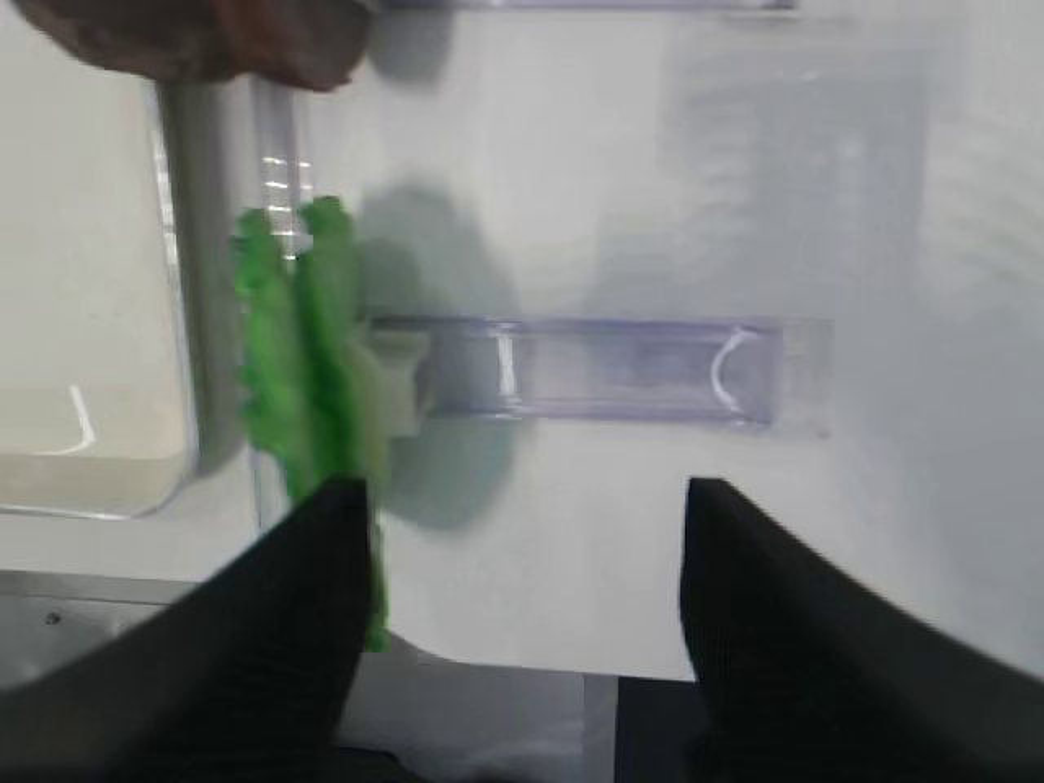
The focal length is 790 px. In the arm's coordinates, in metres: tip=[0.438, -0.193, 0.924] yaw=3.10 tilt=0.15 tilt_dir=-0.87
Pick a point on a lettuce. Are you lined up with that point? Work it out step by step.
Lettuce: at (309, 392)
Where the gripper would land: (567, 329)
Gap right in the picture ≈ -0.056 m
Gap up in the picture ≈ 0.003 m
Picture right, in the arm's axes = (cos(yaw), sin(yaw)) = (cos(3.10), sin(3.10)) = (-0.999, 0.042)
Picture up, in the arm's axes = (-sin(yaw), cos(yaw)) = (-0.042, -0.999)
Move = gap right * picture right + gap up * picture up = -0.056 * (-0.999, 0.042) + 0.003 * (-0.042, -0.999) = (0.056, -0.005) m
Target = tip + move = (0.438, -0.193) + (0.056, -0.005) = (0.494, -0.198) m
Distance to move = sqrt(0.056^2 + (-0.005)^2) = 0.056 m
Lined up (within 0.02 m)? 0.056 >= 0.02, so no
